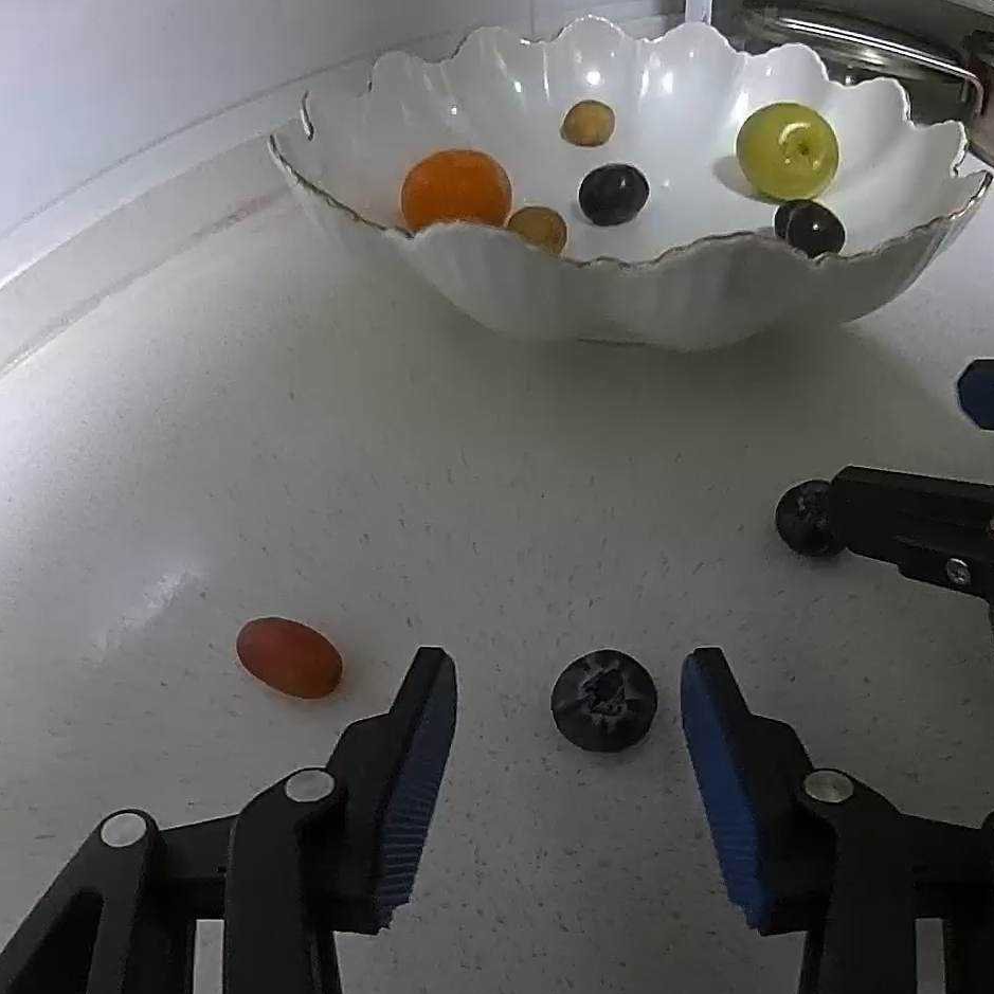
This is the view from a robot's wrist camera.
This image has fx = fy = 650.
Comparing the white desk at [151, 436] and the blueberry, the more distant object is the white desk.
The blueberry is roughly 2.2 cm across.
